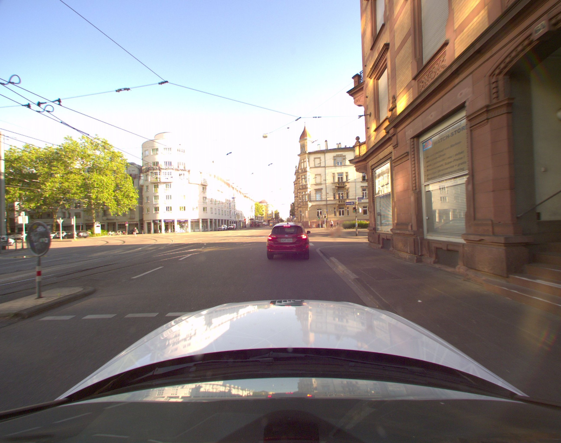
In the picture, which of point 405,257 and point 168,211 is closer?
point 405,257

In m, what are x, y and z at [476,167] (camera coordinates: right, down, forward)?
(4.05, -1.10, 4.44)

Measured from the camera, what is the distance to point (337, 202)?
4758 centimetres

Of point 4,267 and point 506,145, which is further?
point 4,267

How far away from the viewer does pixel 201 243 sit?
56.0 feet

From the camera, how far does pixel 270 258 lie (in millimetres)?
8242

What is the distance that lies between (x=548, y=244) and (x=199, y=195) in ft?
192

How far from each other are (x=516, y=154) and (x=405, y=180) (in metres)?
3.01

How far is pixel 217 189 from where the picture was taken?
6492 centimetres

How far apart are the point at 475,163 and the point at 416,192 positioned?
2129 millimetres

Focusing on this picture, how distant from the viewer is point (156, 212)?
57222mm

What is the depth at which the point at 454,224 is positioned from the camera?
5402 mm

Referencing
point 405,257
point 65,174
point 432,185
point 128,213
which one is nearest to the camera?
point 432,185

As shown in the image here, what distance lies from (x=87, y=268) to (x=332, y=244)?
1208cm

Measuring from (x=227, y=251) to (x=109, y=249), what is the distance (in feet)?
35.8

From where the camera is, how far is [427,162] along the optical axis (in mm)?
6280

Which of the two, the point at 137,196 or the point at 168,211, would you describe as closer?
the point at 137,196

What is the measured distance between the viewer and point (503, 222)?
157 inches

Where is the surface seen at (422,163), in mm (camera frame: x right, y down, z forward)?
(4284, -1731, 6527)

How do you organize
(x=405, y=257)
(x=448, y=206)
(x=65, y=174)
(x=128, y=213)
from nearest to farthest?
(x=448, y=206)
(x=405, y=257)
(x=65, y=174)
(x=128, y=213)

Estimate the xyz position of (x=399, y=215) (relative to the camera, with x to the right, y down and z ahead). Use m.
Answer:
(4.10, -0.17, 7.48)

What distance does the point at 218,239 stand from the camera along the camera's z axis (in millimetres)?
20808

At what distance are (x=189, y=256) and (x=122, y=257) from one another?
3.55 meters
